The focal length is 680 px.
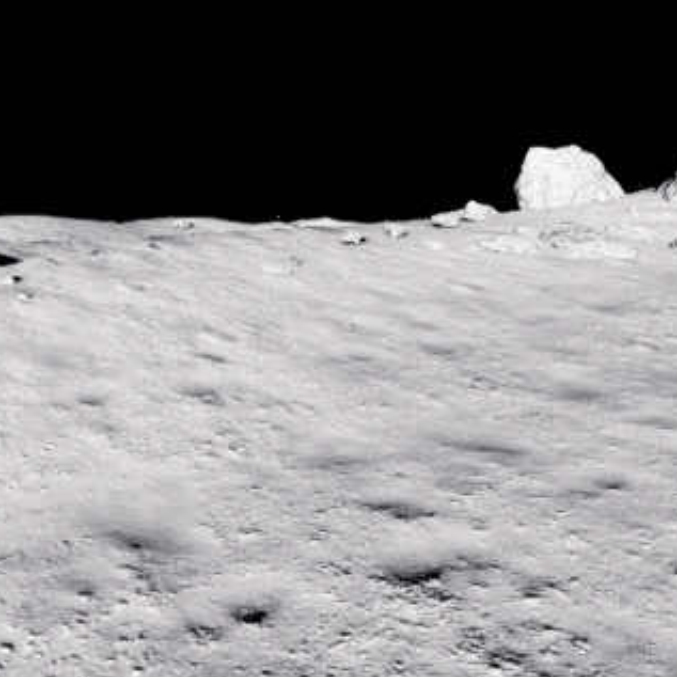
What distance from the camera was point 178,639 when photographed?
181 inches

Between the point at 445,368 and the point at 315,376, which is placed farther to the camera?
the point at 445,368

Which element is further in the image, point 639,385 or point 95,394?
point 639,385

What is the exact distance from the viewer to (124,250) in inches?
589

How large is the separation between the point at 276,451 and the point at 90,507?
7.22ft

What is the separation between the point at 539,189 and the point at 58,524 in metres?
23.1

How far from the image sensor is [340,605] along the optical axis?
508 cm

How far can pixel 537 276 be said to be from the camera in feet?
49.1

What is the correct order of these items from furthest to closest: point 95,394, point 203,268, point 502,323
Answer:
point 203,268, point 502,323, point 95,394

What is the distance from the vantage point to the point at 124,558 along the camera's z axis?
18.0ft

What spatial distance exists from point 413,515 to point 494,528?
2.34 ft

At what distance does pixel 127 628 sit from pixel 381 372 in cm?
600

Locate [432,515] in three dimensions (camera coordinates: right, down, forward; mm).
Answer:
(835, 1649, 6433)

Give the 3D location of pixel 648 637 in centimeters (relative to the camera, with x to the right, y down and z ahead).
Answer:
(211, 208, 497)

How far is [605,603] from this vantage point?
532 cm

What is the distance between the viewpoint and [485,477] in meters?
7.30

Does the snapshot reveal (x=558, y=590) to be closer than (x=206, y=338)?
Yes

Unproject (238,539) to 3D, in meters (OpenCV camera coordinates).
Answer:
(-0.89, 1.75, 5.85)

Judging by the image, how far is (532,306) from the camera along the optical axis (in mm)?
13431

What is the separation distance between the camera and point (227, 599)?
5.06m

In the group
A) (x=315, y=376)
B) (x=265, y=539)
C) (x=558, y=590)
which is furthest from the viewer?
(x=315, y=376)

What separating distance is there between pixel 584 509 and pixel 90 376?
6.00 metres

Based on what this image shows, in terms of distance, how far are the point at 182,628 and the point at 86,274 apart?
951 centimetres
